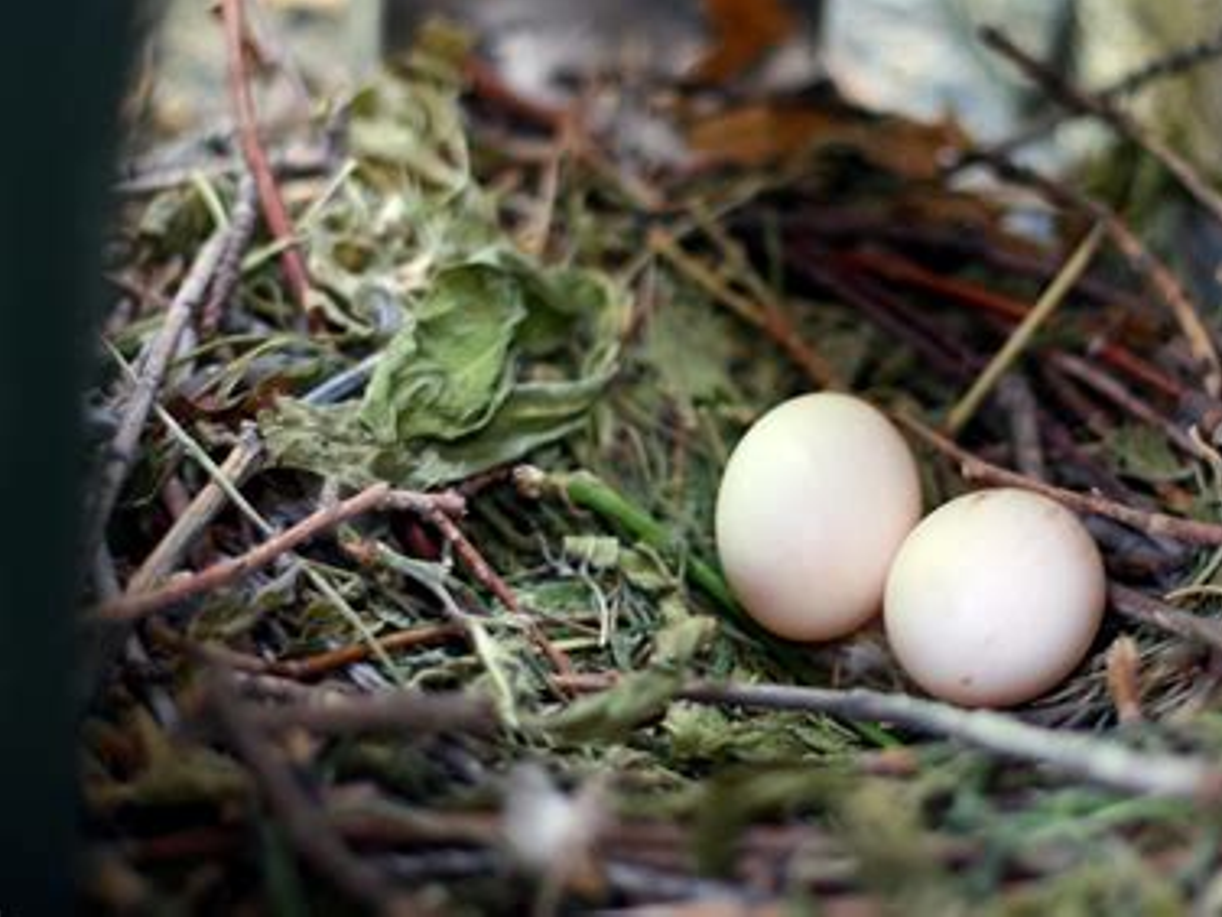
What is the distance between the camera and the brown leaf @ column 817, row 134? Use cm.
66.3 centimeters.
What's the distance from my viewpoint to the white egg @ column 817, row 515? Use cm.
52.1 centimeters.
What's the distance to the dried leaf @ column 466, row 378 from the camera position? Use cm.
55.0 centimeters.
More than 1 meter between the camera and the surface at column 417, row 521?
No.
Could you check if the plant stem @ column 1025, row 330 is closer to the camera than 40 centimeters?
No.
